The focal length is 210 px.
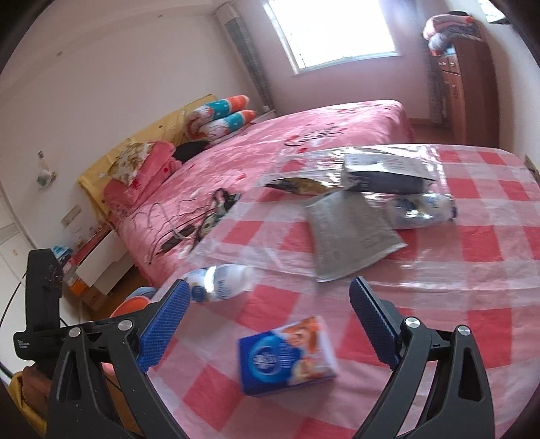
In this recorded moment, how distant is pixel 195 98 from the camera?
2149mm

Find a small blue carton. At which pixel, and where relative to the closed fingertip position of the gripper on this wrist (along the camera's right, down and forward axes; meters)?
[287,354], offset (0.010, 0.061, 0.004)

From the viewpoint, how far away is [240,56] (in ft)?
7.540

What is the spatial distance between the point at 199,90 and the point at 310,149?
2.262 meters

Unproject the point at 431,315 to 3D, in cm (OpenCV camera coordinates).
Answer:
(13.6, 7.8, 12.5)

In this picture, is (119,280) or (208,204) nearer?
(208,204)

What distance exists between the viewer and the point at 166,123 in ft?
6.254

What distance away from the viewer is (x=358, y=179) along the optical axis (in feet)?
0.789

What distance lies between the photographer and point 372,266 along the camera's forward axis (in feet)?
0.635

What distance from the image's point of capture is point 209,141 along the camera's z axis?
6.232 feet

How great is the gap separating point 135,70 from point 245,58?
1565 millimetres

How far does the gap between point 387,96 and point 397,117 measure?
137.1 centimetres

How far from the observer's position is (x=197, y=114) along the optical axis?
5.726 ft

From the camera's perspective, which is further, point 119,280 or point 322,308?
point 119,280

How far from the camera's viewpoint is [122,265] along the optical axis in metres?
1.433

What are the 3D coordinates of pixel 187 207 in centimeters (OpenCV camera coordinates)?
(-36.4, -7.0, 84.9)

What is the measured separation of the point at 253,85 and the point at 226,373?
3.300 meters

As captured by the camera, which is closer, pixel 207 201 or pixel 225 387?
pixel 225 387
